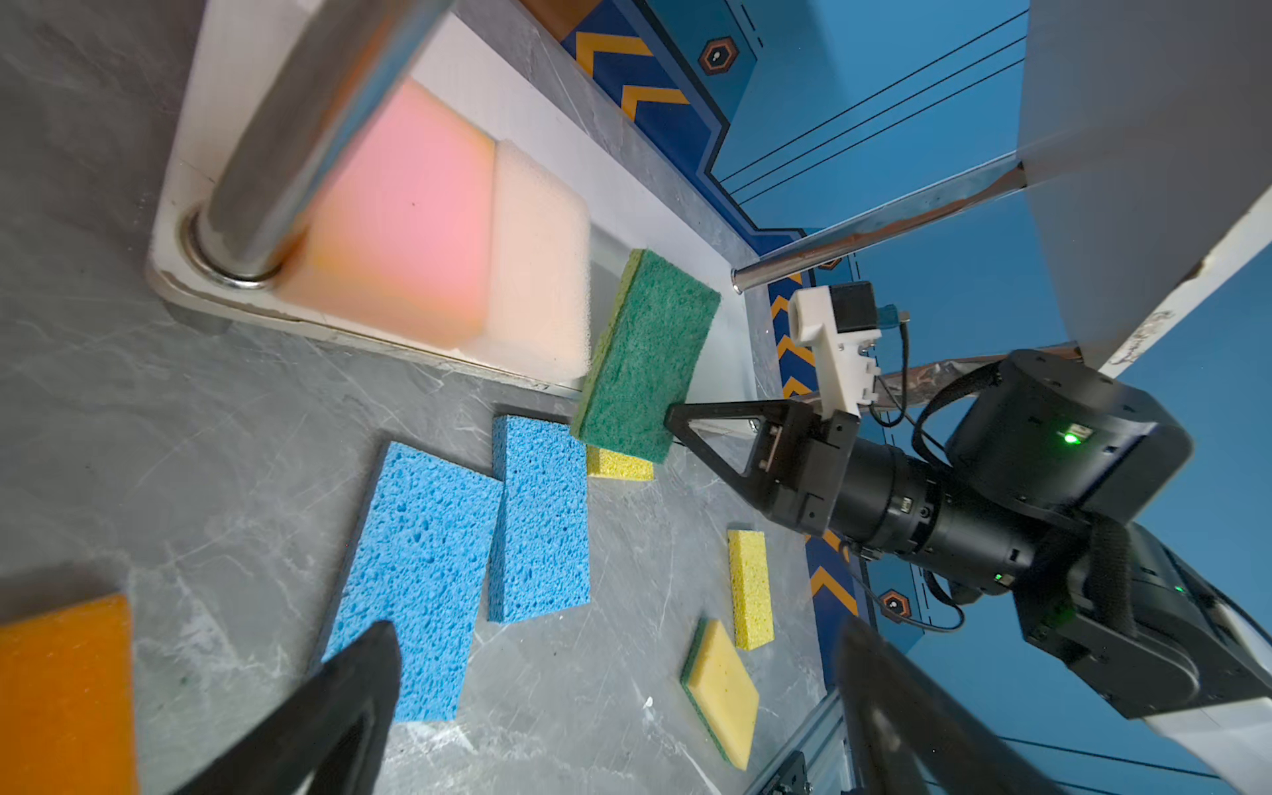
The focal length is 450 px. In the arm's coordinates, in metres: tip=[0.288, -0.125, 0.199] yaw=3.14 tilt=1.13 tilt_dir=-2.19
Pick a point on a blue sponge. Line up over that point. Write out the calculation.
Blue sponge: at (540, 575)
Spot straight below the gripper: (297, 608)
Offset right in the image ≈ 0.131 m
Offset up in the image ≈ 0.011 m
Image right, in the arm's axes = (cos(yaw), sin(yaw)) = (cos(3.14), sin(3.14)) = (-1.000, 0.002)
Image up, in the arm's axes = (-sin(yaw), cos(yaw)) = (-0.002, -1.000)
Move = offset right × image right + offset up × image up = 0.131 × (-1.000, 0.002) + 0.011 × (-0.002, -1.000) = (-0.131, -0.011) m
New position = tip + move = (0.288, -0.125) + (-0.131, -0.011) = (0.157, -0.136) m
Length of the move = √((-0.131)² + (-0.011)²) = 0.131 m
Lined up to begin with (within 0.02 m)? 0.131 ≥ 0.02, so no
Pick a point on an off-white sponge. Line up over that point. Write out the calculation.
Off-white sponge: at (532, 340)
Spot straight below the gripper: (297, 608)
Offset right in the image ≈ 0.049 m
Offset up in the image ≈ 0.116 m
Image right, in the arm's axes = (cos(yaw), sin(yaw)) = (cos(3.14), sin(3.14)) = (-1.000, 0.002)
Image up, in the arm's axes = (-sin(yaw), cos(yaw)) = (-0.002, -1.000)
Move = offset right × image right + offset up × image up = 0.049 × (-1.000, 0.002) + 0.116 × (-0.002, -1.000) = (-0.049, -0.116) m
New position = tip + move = (0.288, -0.125) + (-0.049, -0.116) = (0.239, -0.241) m
Length of the move = √((-0.049)² + (-0.116)²) = 0.126 m
Lined up to begin with (within 0.02 m)? 0.126 ≥ 0.02, so no
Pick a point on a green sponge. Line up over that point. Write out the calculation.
Green sponge: at (646, 354)
Spot straight below the gripper: (297, 608)
Offset right in the image ≈ 0.128 m
Offset up in the image ≈ 0.133 m
Image right, in the arm's axes = (cos(yaw), sin(yaw)) = (cos(3.14), sin(3.14)) = (-1.000, 0.002)
Image up, in the arm's axes = (-sin(yaw), cos(yaw)) = (-0.002, -1.000)
Move = offset right × image right + offset up × image up = 0.128 × (-1.000, 0.002) + 0.133 × (-0.002, -1.000) = (-0.128, -0.133) m
New position = tip + move = (0.288, -0.125) + (-0.128, -0.133) = (0.160, -0.258) m
Length of the move = √((-0.128)² + (-0.133)²) = 0.185 m
Lined up to begin with (within 0.02 m)? 0.185 ≥ 0.02, so no
